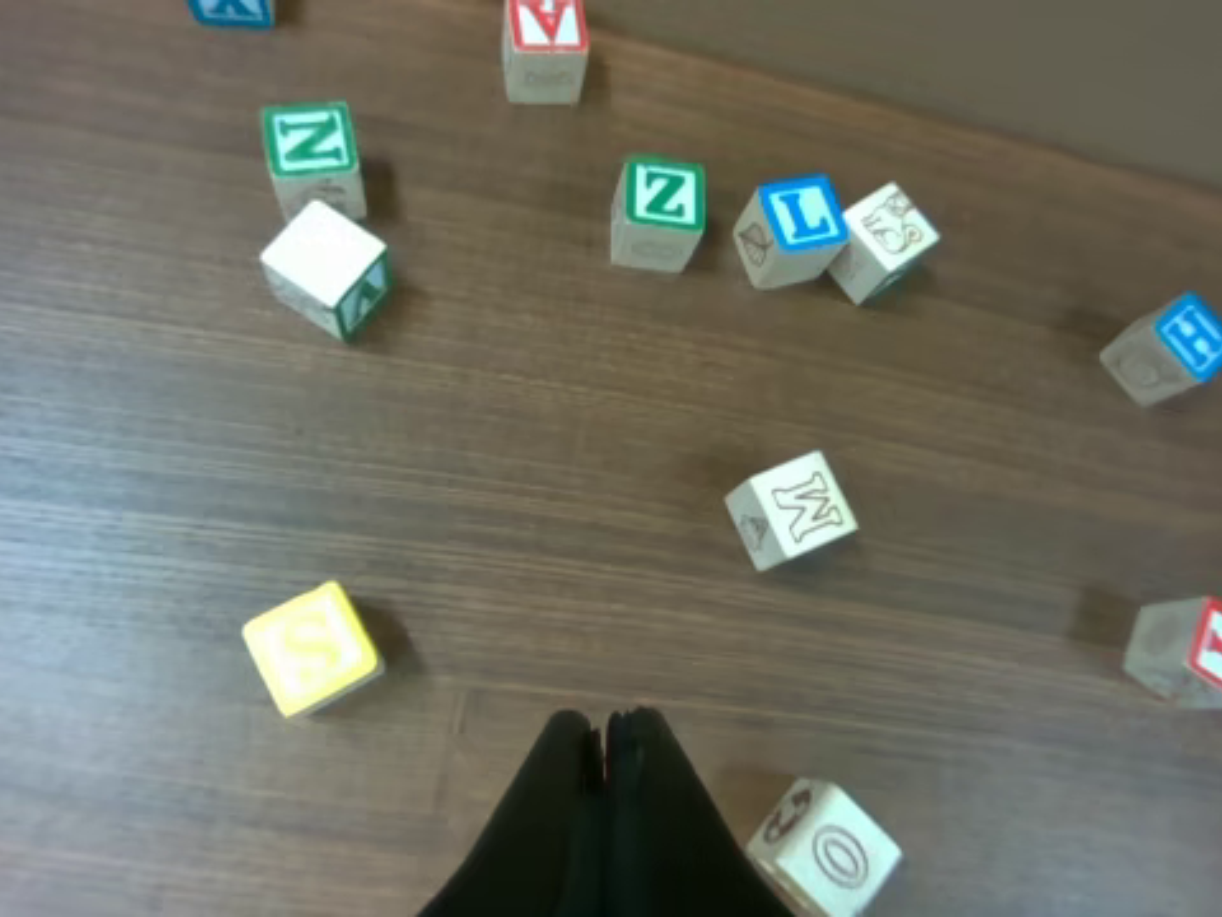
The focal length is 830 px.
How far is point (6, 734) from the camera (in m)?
0.245
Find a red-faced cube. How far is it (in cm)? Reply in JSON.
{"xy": [1202, 653], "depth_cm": 28.8}
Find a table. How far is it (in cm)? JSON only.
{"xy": [52, 510], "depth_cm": 26.6}
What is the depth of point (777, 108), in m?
0.365
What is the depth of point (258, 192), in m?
0.311
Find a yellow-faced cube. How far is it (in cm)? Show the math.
Pixel: (309, 645)
Endpoints: (260, 676), (363, 625)
Size in the image = √((363 − 260)² + (676 − 625)²) = 115 px
Physical size ≈ 3.1 cm
Depth = focal length × physical size / size in the image = 830 × 3.1 / 115 = 22.4 cm
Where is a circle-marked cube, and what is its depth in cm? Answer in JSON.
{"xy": [821, 844], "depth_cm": 24.7}
